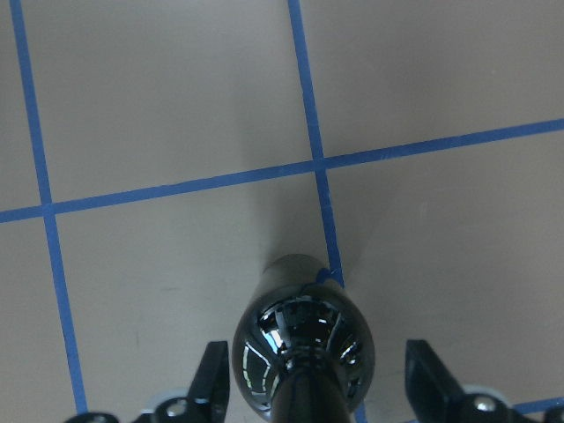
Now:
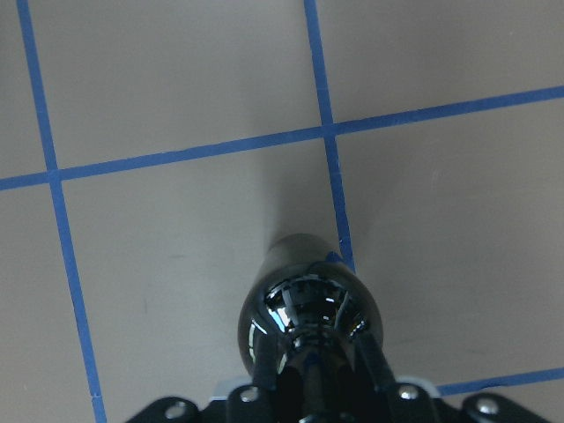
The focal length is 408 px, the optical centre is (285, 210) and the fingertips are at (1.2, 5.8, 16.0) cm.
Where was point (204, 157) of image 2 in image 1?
[197, 190]
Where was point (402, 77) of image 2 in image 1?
[389, 114]
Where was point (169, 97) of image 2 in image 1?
[163, 133]
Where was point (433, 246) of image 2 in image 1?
[423, 276]
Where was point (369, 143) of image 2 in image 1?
[359, 176]
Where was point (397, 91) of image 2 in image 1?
[385, 127]
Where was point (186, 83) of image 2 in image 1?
[180, 120]
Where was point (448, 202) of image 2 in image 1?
[437, 234]
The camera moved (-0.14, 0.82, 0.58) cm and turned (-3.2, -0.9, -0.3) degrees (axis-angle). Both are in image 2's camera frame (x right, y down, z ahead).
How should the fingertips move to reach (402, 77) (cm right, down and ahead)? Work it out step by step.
In image 1: (389, 114)
Lens distortion: small, but the point shifts too little to triangulate reliably
Depth ≈ 34.0 cm
Right of the camera = (x - centre x) * depth / focal length = (402 - 285) * 34.0 / 408 = 9.8 cm
Down from the camera = (y - centre y) * depth / focal length = (77 - 210) * 34.0 / 408 = -11.1 cm
From the fingertips = (right, down, depth) - fingertips = (9.8, -11.1, 34.0) - (1.2, 5.8, 16.0) = (8.6, -16.9, 18.0) cm
Is that point where the fingertips would close? no
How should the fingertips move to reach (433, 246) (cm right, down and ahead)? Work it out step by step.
In image 1: (423, 276)
Lens distortion: small
Corrected for the turn = (423, 276) rotated by (3.2, 0.9, 0.3) degrees = (429, 254)
Shift in y = 254 - 246 = 8 px, too small to triangulate
Depth ≈ 34.9 cm
Right of the camera = (x - centre x) * depth / focal length = (433 - 285) * 34.9 / 408 = 12.7 cm
Down from the camera = (y - centre y) * depth / focal length = (246 - 210) * 34.9 / 408 = 3.1 cm
From the fingertips = (right, down, depth) - fingertips = (12.7, 3.1, 34.9) - (1.2, 5.8, 16.0) = (11.5, -2.7, 18.9) cm
Is that point where the fingertips would close? no
